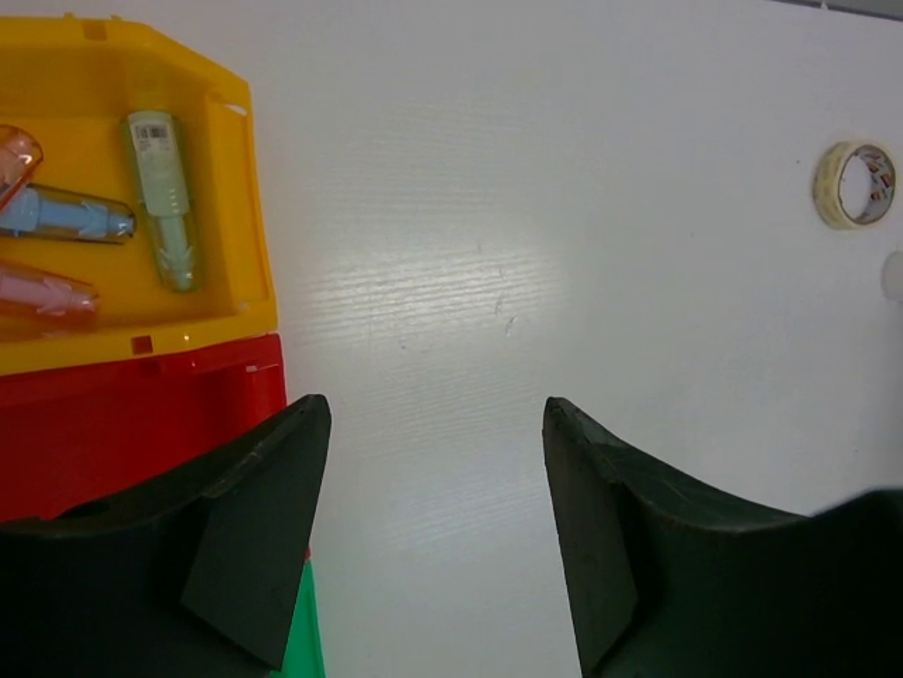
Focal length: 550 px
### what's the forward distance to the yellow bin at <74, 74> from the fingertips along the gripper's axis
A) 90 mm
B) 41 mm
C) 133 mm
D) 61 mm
C

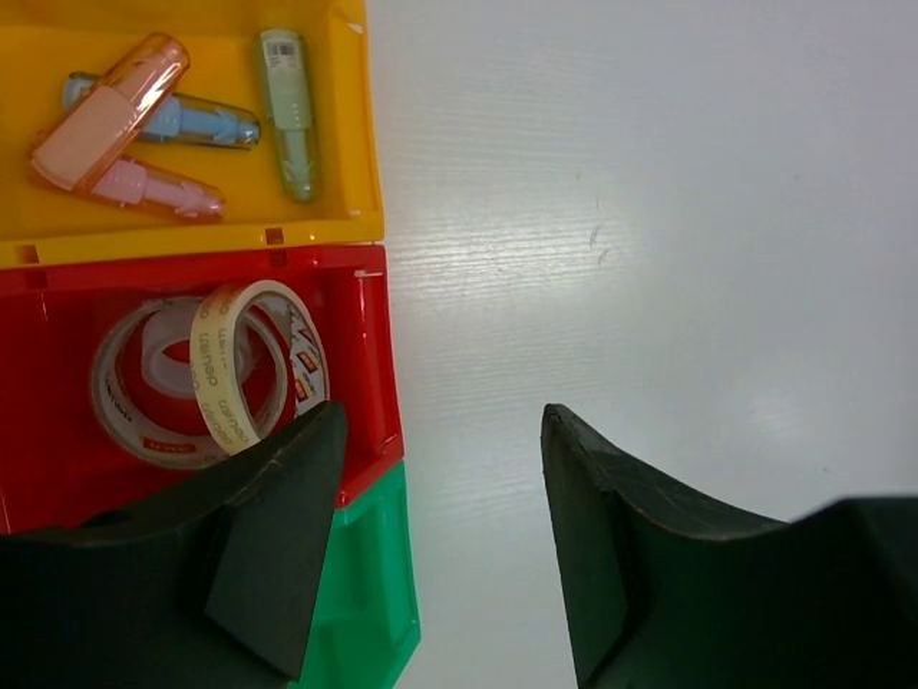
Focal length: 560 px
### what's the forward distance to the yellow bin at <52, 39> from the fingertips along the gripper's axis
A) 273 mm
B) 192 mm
B

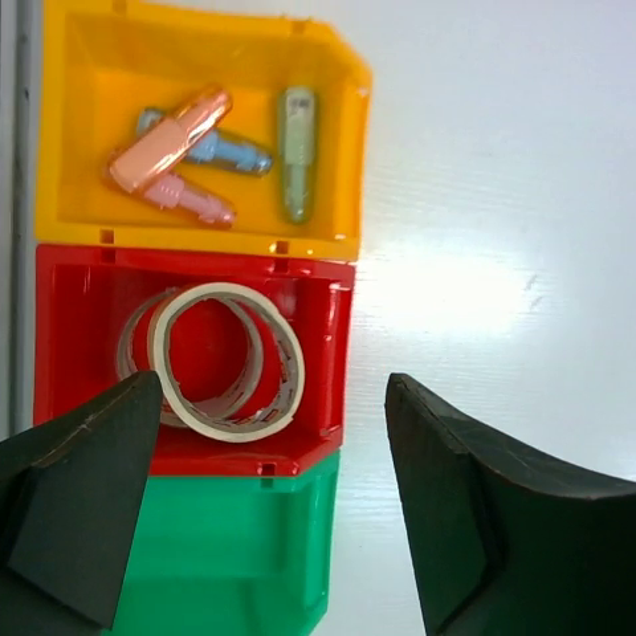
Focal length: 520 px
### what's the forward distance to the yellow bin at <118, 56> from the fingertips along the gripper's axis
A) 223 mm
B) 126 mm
A

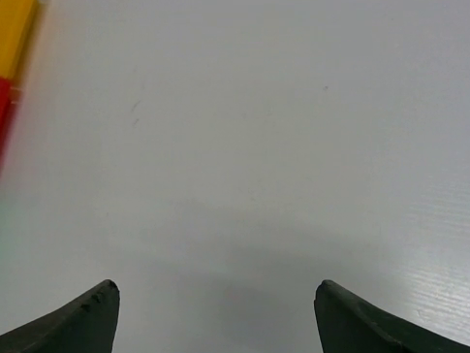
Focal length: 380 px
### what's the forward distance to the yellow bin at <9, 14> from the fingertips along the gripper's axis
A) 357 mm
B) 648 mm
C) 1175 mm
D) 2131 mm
A

